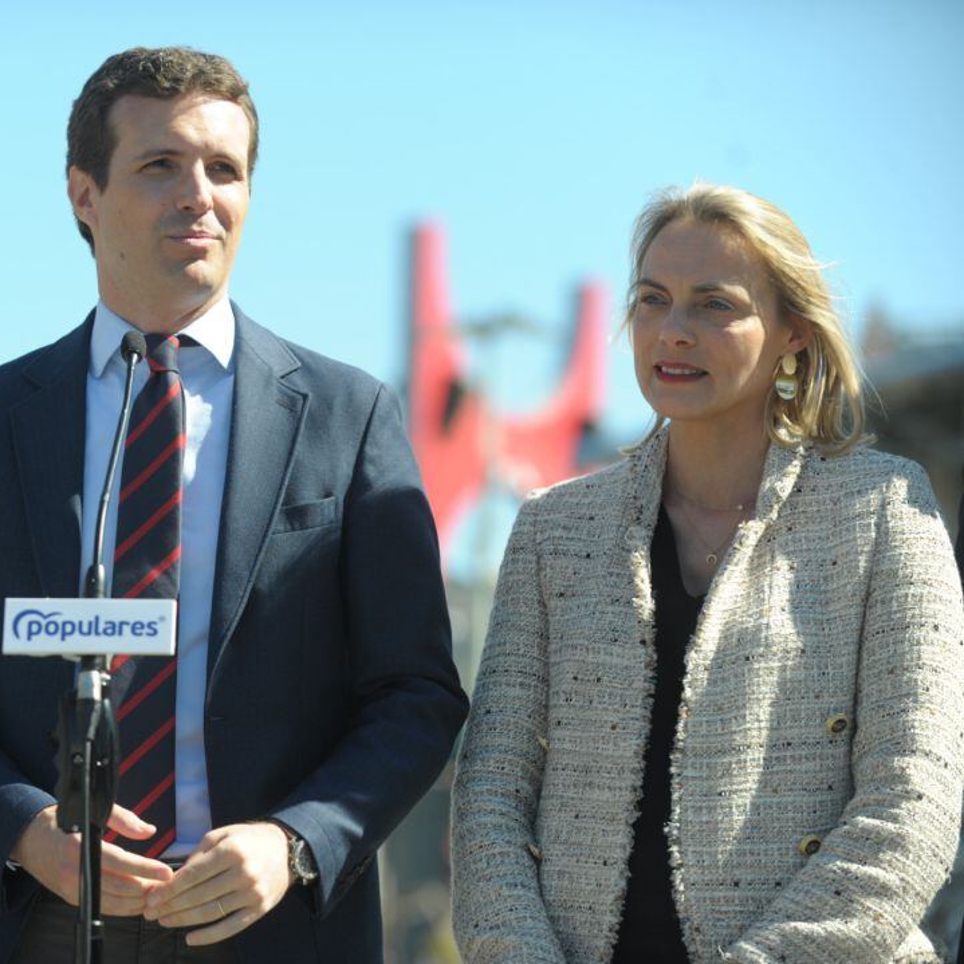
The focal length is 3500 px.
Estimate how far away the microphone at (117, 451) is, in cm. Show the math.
Edge pixels: (135, 331), (95, 598)
Actual size across the line of sight ≈ 39.1 cm
Size in pixels = √((135 − 95)² + (598 − 331)²) = 270 px
Distance = focal length × actual size / size in pixels = 3500 × 39.1 / 270 = 506.9 cm
